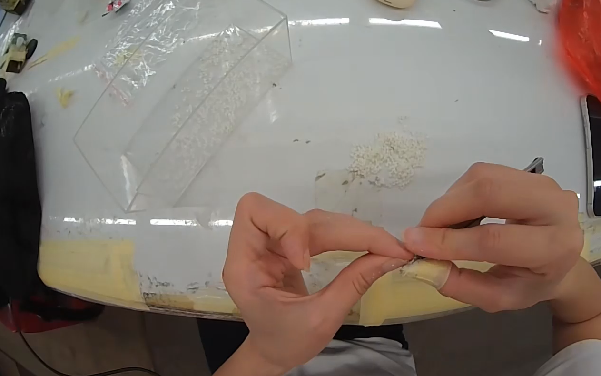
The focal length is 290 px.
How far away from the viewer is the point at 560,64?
223 millimetres

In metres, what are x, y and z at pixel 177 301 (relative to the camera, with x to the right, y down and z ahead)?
(-0.115, 0.106, 0.240)

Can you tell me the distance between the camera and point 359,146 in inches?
9.30

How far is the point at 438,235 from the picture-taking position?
0.12 meters

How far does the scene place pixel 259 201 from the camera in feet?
0.40

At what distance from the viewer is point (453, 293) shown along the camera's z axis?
4.77 inches

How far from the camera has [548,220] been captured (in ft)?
0.30

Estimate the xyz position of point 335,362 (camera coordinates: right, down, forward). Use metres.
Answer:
(0.041, 0.223, 0.324)

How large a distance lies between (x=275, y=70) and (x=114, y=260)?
0.787 feet

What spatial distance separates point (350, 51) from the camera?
0.24 meters

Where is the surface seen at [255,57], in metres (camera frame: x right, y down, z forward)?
(-0.042, -0.117, 0.244)

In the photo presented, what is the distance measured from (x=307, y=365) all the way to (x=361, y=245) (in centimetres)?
26.7

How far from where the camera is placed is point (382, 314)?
0.754 ft

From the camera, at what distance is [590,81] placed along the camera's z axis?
19.1 centimetres
